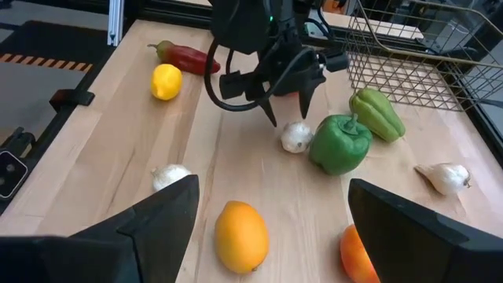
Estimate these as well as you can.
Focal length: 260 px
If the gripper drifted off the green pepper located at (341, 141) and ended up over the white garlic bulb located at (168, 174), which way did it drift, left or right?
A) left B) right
A
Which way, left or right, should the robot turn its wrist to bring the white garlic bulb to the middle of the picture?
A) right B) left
B
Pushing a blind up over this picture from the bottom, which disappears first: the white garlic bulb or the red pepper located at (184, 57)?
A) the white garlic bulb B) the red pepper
A
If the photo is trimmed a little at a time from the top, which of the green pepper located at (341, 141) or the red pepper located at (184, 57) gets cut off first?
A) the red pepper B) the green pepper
A
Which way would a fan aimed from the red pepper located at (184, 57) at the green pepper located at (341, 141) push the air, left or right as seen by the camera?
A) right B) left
A
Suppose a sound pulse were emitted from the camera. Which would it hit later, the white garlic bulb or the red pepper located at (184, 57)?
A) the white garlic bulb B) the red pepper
B
